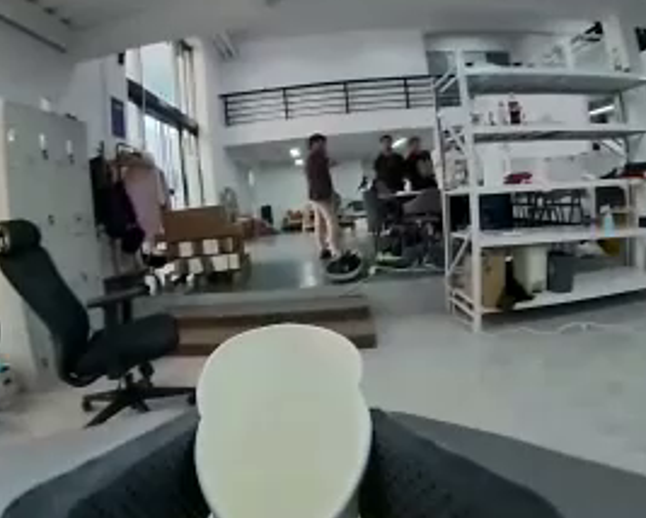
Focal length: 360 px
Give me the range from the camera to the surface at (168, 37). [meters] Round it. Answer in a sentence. Seen from the camera, the surface at (168, 37) lies at a depth of 2.8 meters.
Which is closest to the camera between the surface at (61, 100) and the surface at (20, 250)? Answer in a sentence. Depth-wise, of the surface at (61, 100) and the surface at (20, 250), the nearer is the surface at (20, 250).
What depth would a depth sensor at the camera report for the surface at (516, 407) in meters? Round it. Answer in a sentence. The camera depth at the surface at (516, 407) is 1.6 meters.
